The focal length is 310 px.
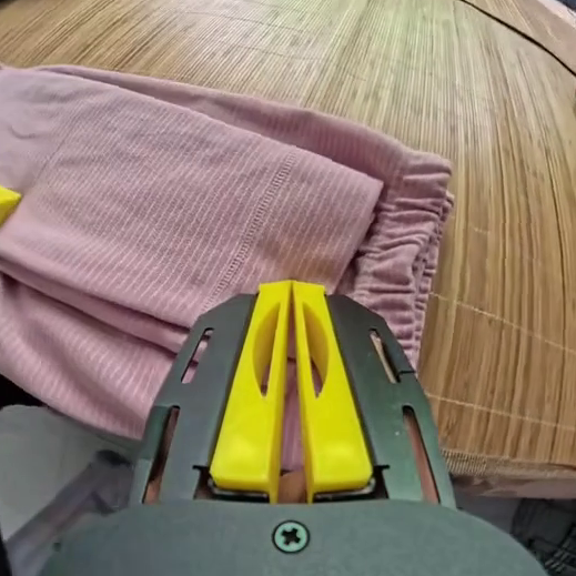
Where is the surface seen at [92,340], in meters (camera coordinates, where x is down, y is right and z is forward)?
(0.034, -0.134, 0.187)

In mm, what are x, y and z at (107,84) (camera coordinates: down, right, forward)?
(-216, -192, 258)

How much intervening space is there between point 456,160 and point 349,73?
0.166 m

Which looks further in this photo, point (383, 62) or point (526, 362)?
point (383, 62)

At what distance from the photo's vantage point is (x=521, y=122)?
0.348m

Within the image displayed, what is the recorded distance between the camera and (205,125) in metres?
0.239

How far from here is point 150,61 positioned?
0.307 meters

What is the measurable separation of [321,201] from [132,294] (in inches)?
5.55

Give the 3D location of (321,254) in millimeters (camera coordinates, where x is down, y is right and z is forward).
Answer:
(-23, 22, 208)

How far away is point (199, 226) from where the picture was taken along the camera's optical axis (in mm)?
211

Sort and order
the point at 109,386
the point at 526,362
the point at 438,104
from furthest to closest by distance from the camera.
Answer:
the point at 438,104, the point at 526,362, the point at 109,386

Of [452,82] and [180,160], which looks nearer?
[180,160]

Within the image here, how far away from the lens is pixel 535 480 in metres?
0.211

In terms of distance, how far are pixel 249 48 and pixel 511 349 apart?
0.449 m

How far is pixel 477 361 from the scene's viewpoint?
230 millimetres

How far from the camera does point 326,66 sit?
324mm

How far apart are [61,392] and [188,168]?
190 mm

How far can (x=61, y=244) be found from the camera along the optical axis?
0.196 metres

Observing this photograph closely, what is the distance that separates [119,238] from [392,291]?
0.645ft

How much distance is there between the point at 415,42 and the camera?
1.228 ft

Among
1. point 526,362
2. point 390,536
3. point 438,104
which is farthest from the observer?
point 438,104

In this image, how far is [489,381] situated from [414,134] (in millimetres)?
264

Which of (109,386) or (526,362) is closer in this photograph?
(109,386)
